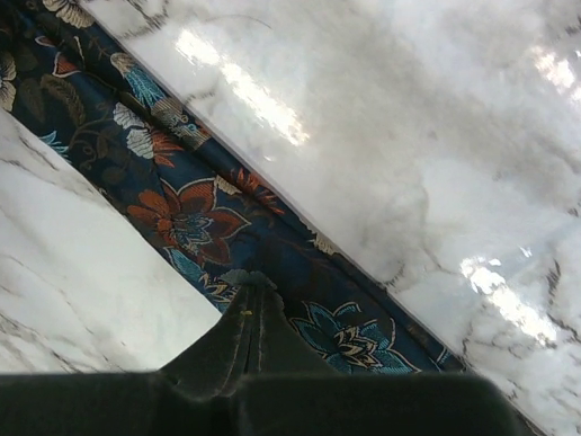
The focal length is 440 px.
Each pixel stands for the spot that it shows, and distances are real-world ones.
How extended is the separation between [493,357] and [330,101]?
0.309ft

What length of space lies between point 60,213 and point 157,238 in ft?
0.153

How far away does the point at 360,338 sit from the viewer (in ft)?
0.458

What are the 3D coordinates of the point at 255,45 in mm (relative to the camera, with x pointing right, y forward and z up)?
(-10, 121, 46)

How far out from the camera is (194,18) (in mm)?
123

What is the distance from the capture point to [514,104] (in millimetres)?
110

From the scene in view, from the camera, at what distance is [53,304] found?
0.186 m

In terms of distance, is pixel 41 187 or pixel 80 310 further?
pixel 80 310

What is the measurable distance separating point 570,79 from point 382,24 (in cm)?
4.6

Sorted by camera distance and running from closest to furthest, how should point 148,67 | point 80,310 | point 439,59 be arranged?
point 439,59, point 148,67, point 80,310

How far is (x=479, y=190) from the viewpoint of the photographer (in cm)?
12.1

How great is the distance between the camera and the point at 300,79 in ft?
0.399

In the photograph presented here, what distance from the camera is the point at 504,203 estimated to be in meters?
0.120

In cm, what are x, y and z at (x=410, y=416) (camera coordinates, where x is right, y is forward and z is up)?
(0.9, 3.1, -1.4)

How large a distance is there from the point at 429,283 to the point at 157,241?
89 millimetres

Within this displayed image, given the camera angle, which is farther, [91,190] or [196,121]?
[91,190]

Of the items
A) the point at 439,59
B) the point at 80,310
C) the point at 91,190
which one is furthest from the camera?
the point at 80,310

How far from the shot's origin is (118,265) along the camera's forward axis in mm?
166

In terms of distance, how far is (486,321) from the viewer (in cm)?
13.5

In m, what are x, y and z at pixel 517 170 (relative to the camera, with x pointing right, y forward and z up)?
(0.058, 0.116, 0.012)

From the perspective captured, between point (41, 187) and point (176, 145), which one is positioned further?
point (41, 187)

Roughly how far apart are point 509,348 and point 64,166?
0.160 metres

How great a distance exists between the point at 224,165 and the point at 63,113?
0.054 meters
